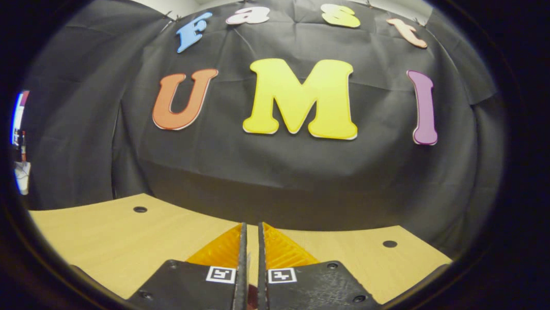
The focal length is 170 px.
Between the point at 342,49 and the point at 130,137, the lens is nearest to the point at 342,49.
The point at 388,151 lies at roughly 0.433 m from the camera.
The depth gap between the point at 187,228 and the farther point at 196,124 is 0.140 m.
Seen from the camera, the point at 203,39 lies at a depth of 0.593 m.
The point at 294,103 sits 0.501 m from the camera.
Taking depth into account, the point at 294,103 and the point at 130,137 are 0.761 m apart.
